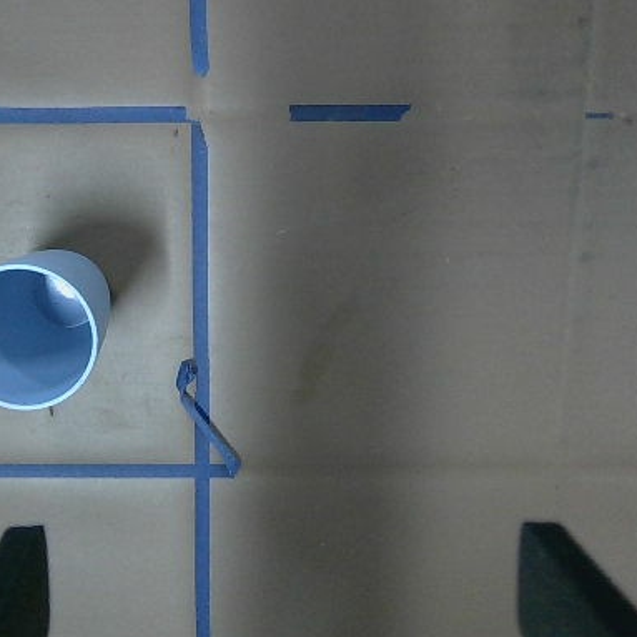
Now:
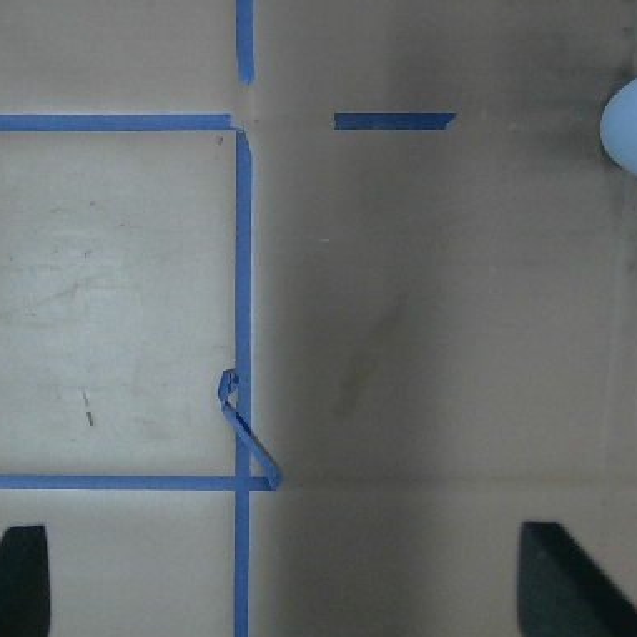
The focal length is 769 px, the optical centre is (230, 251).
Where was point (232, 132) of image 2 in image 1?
[187, 124]
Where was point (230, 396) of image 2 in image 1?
[188, 386]
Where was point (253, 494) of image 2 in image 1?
[213, 481]
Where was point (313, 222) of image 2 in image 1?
[270, 213]
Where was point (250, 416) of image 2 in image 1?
[209, 405]
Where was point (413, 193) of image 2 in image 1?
[369, 185]
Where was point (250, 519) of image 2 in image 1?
[210, 506]
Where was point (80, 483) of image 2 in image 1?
[42, 472]
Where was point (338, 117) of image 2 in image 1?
[293, 109]
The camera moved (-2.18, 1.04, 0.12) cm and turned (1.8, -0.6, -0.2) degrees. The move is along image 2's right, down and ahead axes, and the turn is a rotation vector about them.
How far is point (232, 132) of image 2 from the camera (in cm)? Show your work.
In image 1: (187, 124)
Lens distortion: small
Corrected for the turn = (187, 124) rotated by (-1.8, 0.6, 0.2) degrees = (196, 149)
Disparity in x = 196 - 232 = -36 px
Pixels from centre = 196 - 230 = -34 px
Depth = (focal length * move right - pixels from centre * move ahead) / disparity = (769 * (-2.18) - (-34) * 0.12) / (-36) = (-1676.42 - (-4.08)) / (-36) = -1672.34 / (-36) = 46.5 cm
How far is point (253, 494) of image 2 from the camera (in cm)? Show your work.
In image 1: (213, 481)
Lens distortion: small
Corrected for the turn = (213, 481) rotated by (-1.8, 0.6, 0.2) degrees = (220, 507)
Disparity in x = 220 - 253 = -33 px
Pixels from centre = 220 - 230 = -10 px
Depth = (focal length * move right - pixels from centre * move ahead) / disparity = (769 * (-2.18) - (-10) * 0.12) / (-33) = (-1676.42 - (-1.2)) / (-33) = -1675.22 / (-33) = 50.8 cm
